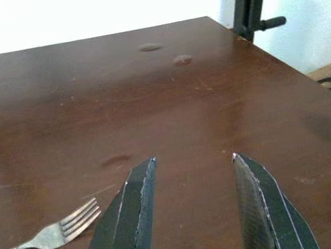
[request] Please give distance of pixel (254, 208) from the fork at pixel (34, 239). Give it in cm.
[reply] Approximately 22.4 cm.
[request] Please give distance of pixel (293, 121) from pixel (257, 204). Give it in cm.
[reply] Approximately 28.8 cm.
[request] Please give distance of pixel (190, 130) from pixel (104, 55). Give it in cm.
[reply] Approximately 31.1 cm.
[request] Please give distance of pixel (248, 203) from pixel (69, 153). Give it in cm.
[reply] Approximately 27.8 cm.
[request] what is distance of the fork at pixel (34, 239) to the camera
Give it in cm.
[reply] Close to 23.9 cm.
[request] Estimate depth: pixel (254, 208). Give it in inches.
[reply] Close to 3.2 in.
